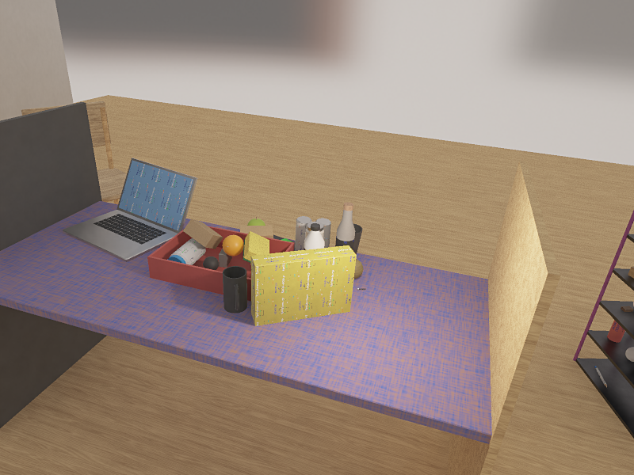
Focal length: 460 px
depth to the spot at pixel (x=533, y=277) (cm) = 88
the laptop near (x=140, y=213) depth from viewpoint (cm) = 177
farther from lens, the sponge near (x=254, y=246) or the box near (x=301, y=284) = sponge
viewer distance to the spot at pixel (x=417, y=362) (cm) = 116
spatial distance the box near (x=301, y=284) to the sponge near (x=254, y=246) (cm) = 27
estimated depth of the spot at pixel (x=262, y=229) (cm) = 164
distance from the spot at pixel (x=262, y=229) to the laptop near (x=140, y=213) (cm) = 50
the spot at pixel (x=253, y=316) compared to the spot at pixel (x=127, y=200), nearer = spot at pixel (x=253, y=316)
